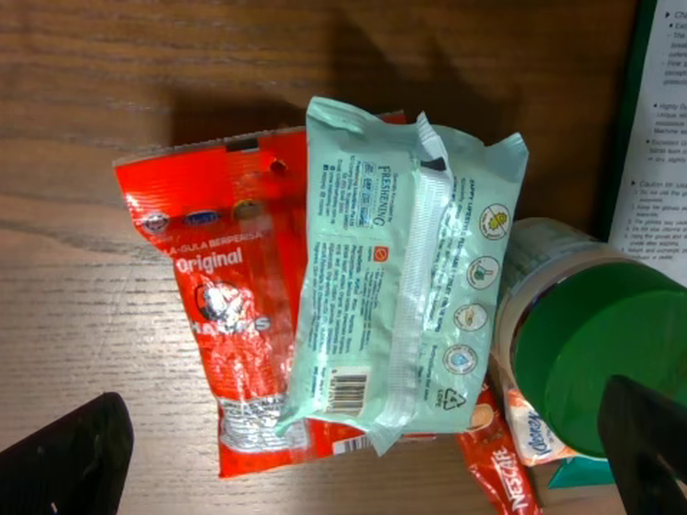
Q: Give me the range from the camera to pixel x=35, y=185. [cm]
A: Approx. 19.1 centimeters.
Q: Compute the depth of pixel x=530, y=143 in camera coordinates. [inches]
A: Approx. 8.1 inches.
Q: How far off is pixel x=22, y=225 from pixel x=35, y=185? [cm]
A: Approx. 1.9 centimeters.
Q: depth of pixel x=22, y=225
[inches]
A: Approx. 7.7 inches.
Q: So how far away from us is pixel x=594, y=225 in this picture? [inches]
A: Approx. 8.8 inches.
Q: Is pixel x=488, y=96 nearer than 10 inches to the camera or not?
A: Yep.
